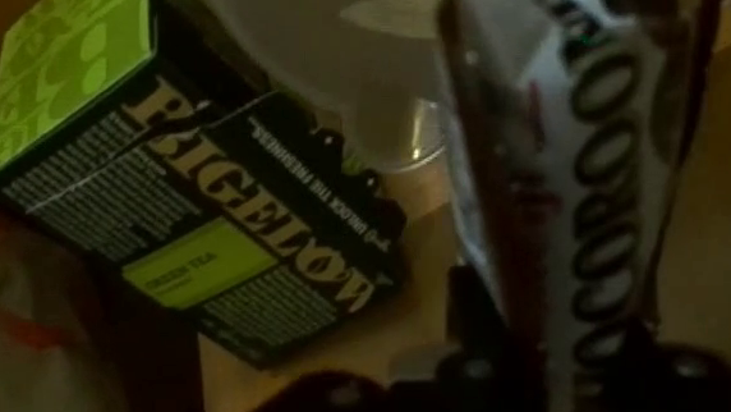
Question: Camera-to-point column 175, row 292 range?
Answer: 31.5 centimeters

Question: Camera-to-point column 327, row 228 range?
Answer: 30.3 centimeters

Question: Camera-to-point column 568, row 154 range?
Answer: 10.3 centimeters

Question: Camera-to-point column 99, row 364 range?
Answer: 33.9 centimeters

Question: Camera-to-point column 663, row 178 range?
Answer: 11.0 centimeters

Question: Camera-to-point column 119, row 305 range?
Answer: 38.6 centimeters

